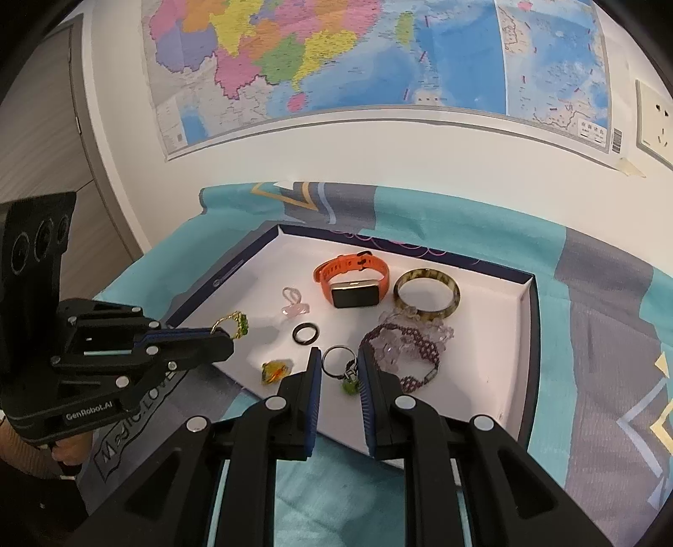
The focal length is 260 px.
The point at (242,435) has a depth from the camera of 6.3 centimetres.
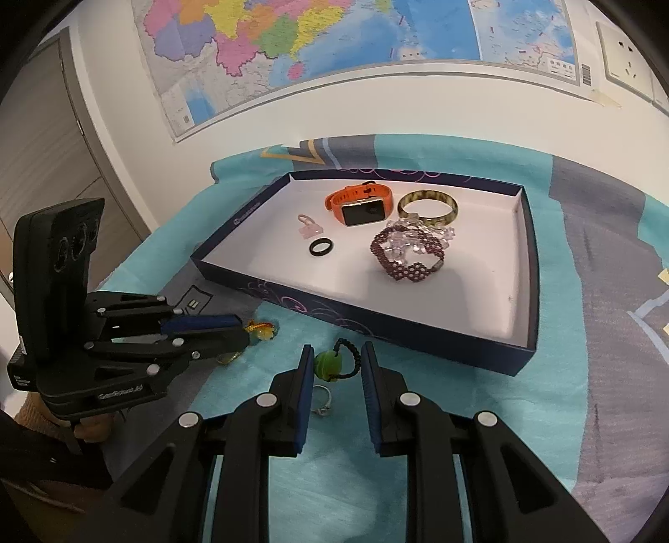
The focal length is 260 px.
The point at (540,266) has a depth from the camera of 16.0 centimetres.
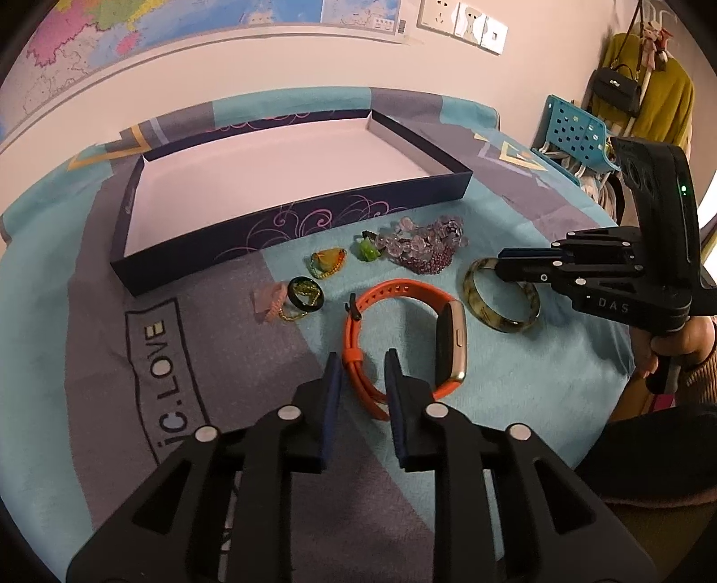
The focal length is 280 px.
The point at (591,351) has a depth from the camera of 15.5 centimetres.
